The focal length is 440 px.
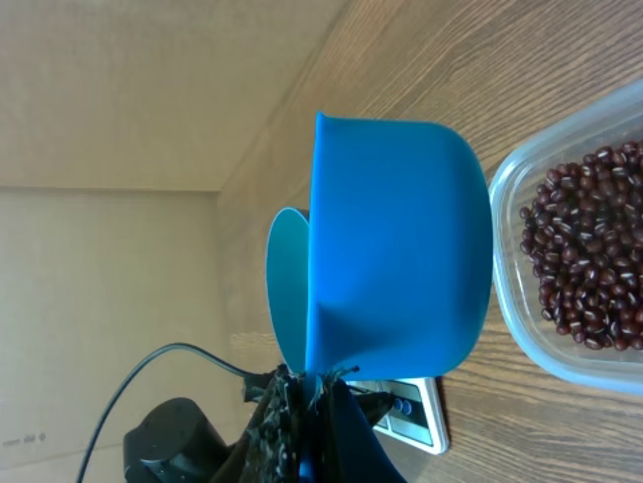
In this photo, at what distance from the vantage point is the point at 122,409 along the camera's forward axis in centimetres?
104.1

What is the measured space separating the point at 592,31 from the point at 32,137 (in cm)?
77.8

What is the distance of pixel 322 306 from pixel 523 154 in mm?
162

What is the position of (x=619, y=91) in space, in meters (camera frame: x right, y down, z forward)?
(0.116, -0.058, 0.168)

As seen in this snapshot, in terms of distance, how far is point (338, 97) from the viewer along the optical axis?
52.9 centimetres

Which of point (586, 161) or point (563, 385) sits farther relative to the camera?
point (563, 385)

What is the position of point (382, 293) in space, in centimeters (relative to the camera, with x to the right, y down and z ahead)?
(1.3, 1.1, 9.2)

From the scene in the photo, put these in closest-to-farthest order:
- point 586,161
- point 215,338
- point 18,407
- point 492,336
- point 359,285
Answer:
point 359,285
point 586,161
point 492,336
point 18,407
point 215,338

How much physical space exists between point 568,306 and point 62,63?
1.997 ft

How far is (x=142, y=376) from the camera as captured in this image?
1074 mm

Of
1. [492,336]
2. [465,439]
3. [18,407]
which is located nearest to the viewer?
[492,336]

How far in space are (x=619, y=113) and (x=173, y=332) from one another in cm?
110.9

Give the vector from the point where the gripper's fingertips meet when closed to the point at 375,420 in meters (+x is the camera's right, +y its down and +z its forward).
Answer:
(0.052, 0.135, 0.317)

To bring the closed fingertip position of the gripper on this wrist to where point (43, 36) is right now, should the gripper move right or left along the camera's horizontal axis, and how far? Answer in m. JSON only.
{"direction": "left", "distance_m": 0.315}

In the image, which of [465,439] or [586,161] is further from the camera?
[465,439]

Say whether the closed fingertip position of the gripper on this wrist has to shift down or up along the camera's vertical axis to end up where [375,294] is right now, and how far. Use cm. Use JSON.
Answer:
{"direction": "up", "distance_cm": 2.3}

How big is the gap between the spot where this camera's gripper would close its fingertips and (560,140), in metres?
0.164

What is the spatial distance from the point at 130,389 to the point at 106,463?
17.1 cm

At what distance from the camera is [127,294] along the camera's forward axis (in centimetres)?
106.9

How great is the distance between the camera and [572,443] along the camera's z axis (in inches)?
10.71

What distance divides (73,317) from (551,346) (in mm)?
1062

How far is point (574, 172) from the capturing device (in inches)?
8.20

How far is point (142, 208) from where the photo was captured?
1091 mm

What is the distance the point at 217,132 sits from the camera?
31.04 inches

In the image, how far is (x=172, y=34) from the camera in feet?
1.691

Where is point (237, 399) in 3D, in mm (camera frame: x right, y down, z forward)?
(-223, 419, 1155)
